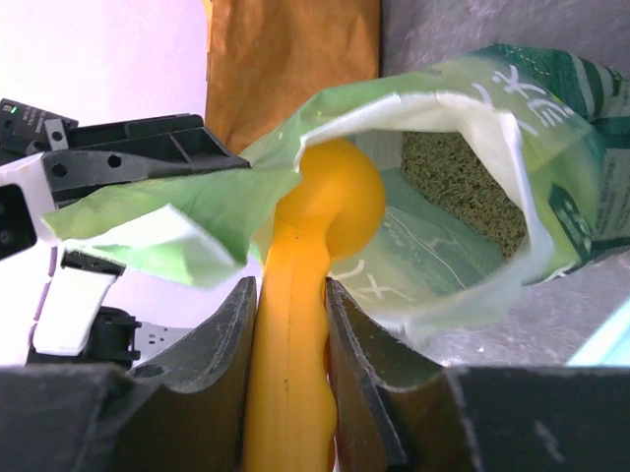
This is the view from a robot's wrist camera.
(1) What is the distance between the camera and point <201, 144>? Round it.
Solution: ~28 cm.
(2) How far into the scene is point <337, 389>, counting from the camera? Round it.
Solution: ~9 cm.
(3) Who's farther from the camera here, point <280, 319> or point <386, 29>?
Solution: Point <386, 29>.
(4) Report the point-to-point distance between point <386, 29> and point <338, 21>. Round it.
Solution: ~8 cm.
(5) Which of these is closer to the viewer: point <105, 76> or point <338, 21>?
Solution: Point <338, 21>.
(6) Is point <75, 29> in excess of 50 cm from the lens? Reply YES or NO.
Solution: YES.
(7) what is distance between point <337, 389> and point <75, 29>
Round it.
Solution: ~86 cm.
